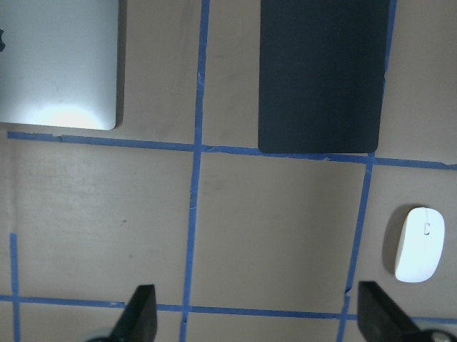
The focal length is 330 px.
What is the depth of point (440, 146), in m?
0.457
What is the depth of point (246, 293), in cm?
48.9
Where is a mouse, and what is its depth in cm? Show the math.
Pixel: (419, 251)
Edges: (413, 282), (428, 208)
Size in pixels = √((428 − 413)² + (282 − 208)²) = 76 px
Physical size ≈ 11.2 cm
Distance from the camera = focal length × physical size ÷ size in pixels = 330 × 11.2 ÷ 76 = 48.6 cm
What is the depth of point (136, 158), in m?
0.446
